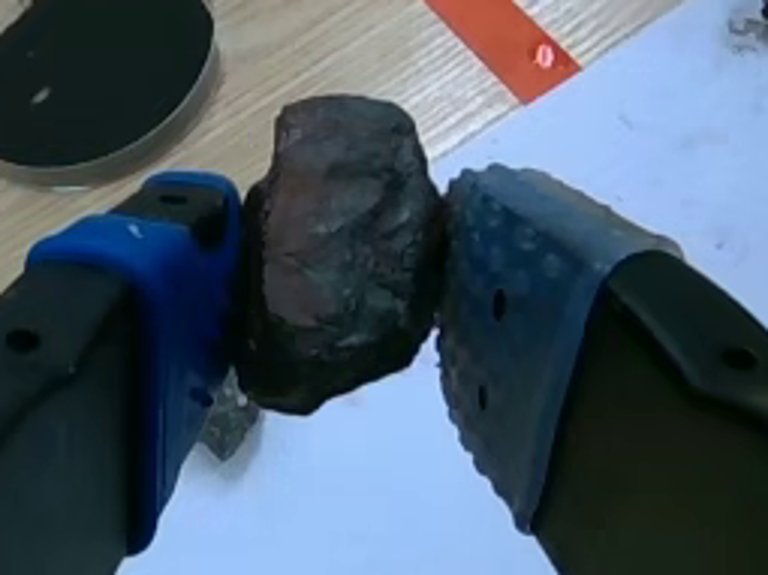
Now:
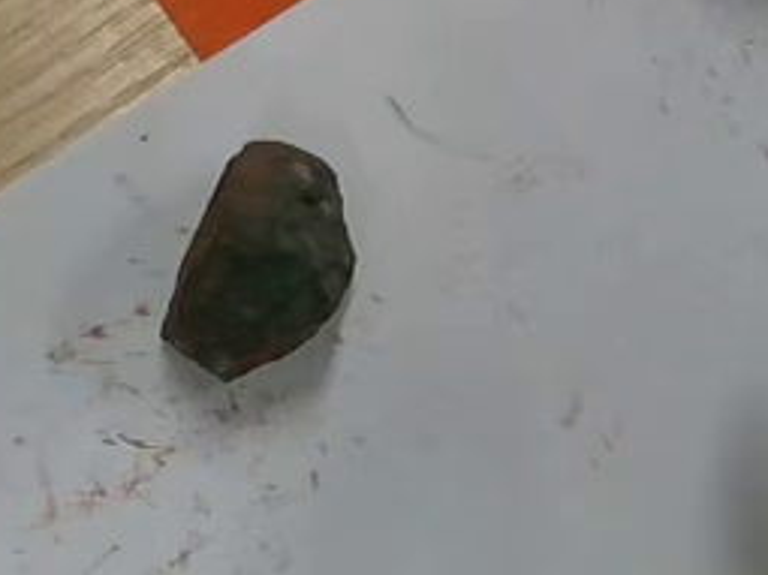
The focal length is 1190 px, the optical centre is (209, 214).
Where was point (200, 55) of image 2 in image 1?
[523, 103]
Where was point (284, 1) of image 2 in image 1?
[563, 78]
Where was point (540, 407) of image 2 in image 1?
[704, 241]
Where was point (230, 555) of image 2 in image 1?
hidden
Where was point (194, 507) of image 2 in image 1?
hidden
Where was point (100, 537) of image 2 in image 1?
hidden
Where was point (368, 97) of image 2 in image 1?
[608, 115]
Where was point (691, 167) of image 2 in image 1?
out of view
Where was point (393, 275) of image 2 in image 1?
[626, 189]
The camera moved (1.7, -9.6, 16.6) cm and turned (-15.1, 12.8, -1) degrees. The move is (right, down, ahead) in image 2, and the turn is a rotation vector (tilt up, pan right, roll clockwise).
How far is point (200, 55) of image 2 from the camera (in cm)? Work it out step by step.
In image 1: (523, 103)
Lens distortion: small
With the camera's turn undone = (523, 103) rotated by (15.1, -12.8, 1) degrees = (264, -217)
Shift in y = -217 − 55 = -272 px
Pixels from centre = -217 − 214 = -431 px
Depth = (focal length × move down − pixels from centre × move ahead) / shift = (1190 × (-9.6) − (-431) × 16.6) / (-272) = (-11424 − (-7154.6)) / (-272) = -4269.4 / (-272) = 15.7 cm
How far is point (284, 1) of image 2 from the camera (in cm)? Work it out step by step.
In image 1: (563, 78)
Lens distortion: small
With the camera's turn undone = (563, 78) rotated by (15.1, -12.8, 1) degrees = (305, -242)
Shift in y = -242 − 1 = -243 px
Pixels from centre = -242 − 214 = -456 px
Depth = (focal length × move down − pixels from centre × move ahead) / shift = (1190 × (-9.6) − (-456) × 16.6) / (-243) = (-11424 − (-7569.6)) / (-243) = -3854.4 / (-243) = 15.9 cm
